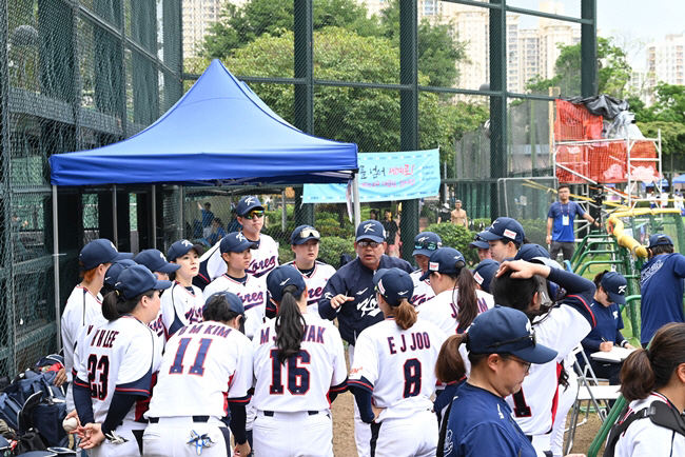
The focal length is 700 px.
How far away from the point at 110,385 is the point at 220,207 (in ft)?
32.3

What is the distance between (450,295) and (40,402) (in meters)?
2.93

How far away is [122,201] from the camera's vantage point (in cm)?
916

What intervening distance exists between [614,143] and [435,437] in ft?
46.9

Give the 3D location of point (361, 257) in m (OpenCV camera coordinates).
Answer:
(0.16, 0.23, 5.61)

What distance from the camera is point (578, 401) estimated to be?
18.6ft

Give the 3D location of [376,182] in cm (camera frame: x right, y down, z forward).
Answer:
(63, -85, 1302)

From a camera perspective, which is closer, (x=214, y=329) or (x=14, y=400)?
(x=214, y=329)

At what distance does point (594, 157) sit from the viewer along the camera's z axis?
55.3 feet

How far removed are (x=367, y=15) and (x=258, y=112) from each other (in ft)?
78.2

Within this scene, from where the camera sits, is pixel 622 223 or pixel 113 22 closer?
pixel 113 22

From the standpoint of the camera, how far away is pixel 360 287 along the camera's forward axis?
18.2 ft

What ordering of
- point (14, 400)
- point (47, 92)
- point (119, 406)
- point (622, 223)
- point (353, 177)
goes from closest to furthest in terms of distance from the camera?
point (119, 406) < point (14, 400) < point (47, 92) < point (353, 177) < point (622, 223)

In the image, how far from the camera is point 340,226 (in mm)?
16234

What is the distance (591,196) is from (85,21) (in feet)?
47.8

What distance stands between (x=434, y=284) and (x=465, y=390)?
2.21 meters

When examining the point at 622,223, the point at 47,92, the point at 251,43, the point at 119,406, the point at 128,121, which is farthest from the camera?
the point at 251,43

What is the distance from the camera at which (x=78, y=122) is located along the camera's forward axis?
7.14m

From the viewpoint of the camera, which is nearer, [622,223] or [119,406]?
[119,406]

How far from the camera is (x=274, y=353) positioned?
3.79 metres

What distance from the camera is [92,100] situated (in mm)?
7590

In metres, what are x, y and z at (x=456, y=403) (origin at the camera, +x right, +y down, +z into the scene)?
(0.39, 0.60, 2.39)

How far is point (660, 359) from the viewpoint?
2574 mm
